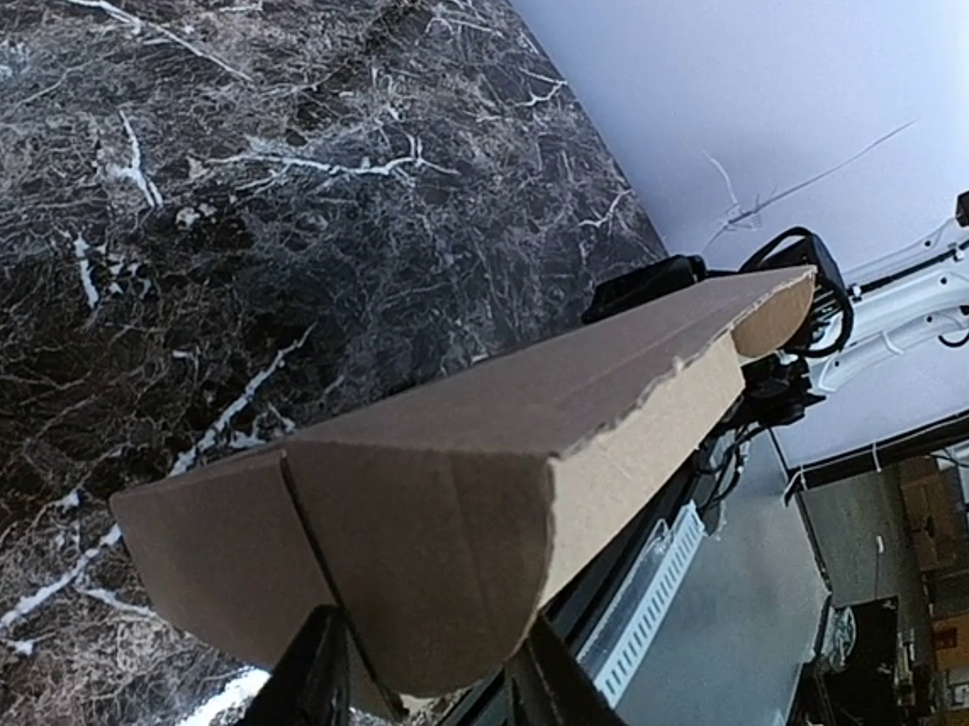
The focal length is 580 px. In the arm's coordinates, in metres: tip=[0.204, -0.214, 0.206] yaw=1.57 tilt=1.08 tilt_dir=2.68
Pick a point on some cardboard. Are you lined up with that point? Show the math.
Cardboard: pixel (440, 509)
Going straight down, the gripper lands at: (433, 630)
Gap right in the image ~ -0.011 m
Gap up in the image ~ 0.019 m
Image right, in the arm's axes = (cos(yaw), sin(yaw)) = (cos(1.57), sin(1.57)) = (0.001, 1.000)
Image up, in the arm's axes = (-sin(yaw), cos(yaw)) = (-1.000, 0.001)
Move = gap right * image right + gap up * image up = -0.011 * (0.001, 1.000) + 0.019 * (-1.000, 0.001) = (-0.019, -0.011) m
Target = tip + move = (0.204, -0.214) + (-0.019, -0.011) = (0.185, -0.225) m
Distance to move = sqrt((-0.019)**2 + (-0.011)**2) = 0.022 m
Lined up (within 0.02 m)? 0.022 >= 0.02, so no
